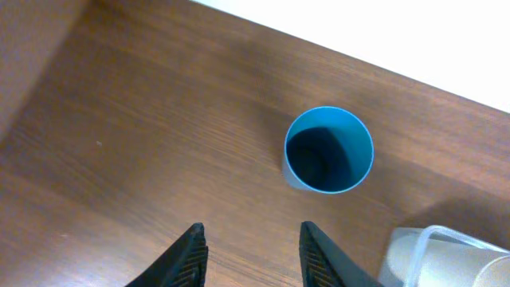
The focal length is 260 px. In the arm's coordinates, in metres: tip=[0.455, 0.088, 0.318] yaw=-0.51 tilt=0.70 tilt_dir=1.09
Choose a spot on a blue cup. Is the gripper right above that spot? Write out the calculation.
Blue cup: pixel (328, 154)
Going straight down, the gripper lands at: (259, 215)
Offset right in the image ≈ 0.105 m
Offset up in the image ≈ 0.091 m
Image right, in the arm's axes = (cos(yaw), sin(yaw)) = (cos(-0.51), sin(-0.51)) = (0.873, -0.488)
Image up, in the arm's axes = (-sin(yaw), cos(yaw)) = (0.488, 0.873)
Move = offset right · image right + offset up · image up = 0.105 · (0.873, -0.488) + 0.091 · (0.488, 0.873) = (0.136, 0.028) m
Goal = tip + move = (0.455, 0.088) + (0.136, 0.028) = (0.591, 0.116) m
Length of the move = √(0.136² + 0.028²) = 0.139 m
Lined up (within 0.02 m)? 0.139 ≥ 0.02, so no
